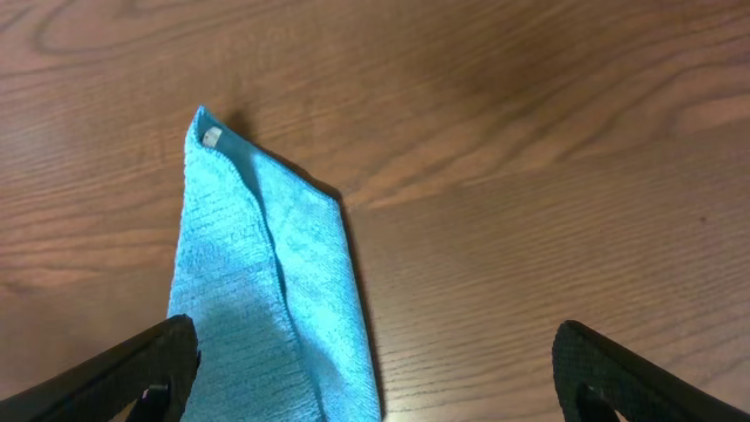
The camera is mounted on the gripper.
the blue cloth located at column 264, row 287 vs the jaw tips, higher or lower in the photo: higher
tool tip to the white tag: 25.4 cm
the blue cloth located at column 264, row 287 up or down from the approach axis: down
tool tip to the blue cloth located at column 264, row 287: 21.7 cm
